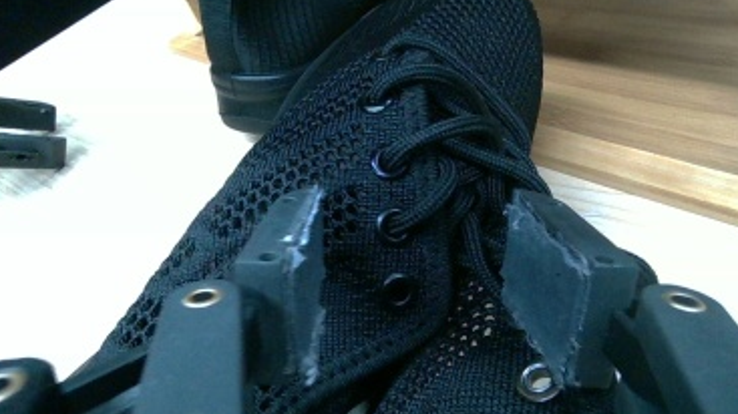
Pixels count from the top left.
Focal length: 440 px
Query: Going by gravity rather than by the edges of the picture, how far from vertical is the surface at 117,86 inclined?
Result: 90 deg
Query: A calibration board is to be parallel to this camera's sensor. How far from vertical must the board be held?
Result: 49 deg
